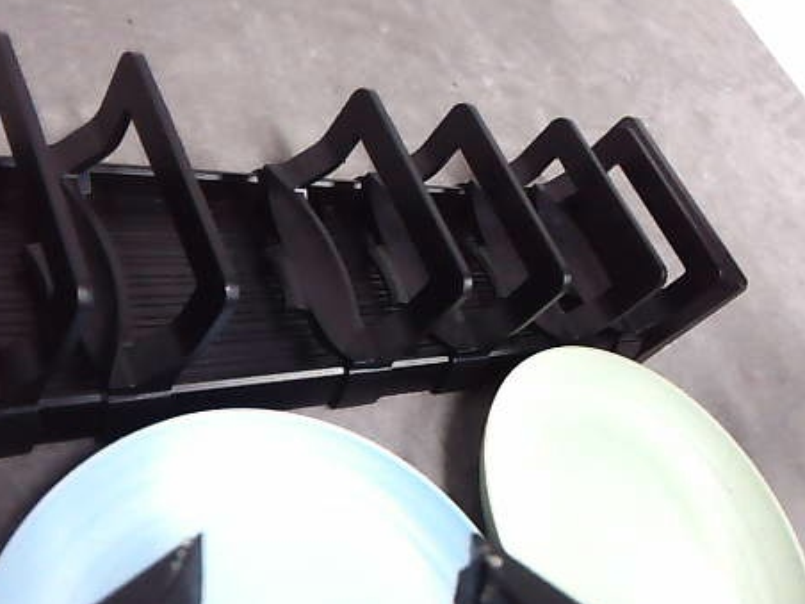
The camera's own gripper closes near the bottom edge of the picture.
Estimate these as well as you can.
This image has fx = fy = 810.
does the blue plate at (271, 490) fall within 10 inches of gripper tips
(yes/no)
Yes
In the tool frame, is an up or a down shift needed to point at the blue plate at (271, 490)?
Down
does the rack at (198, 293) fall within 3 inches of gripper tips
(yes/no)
No
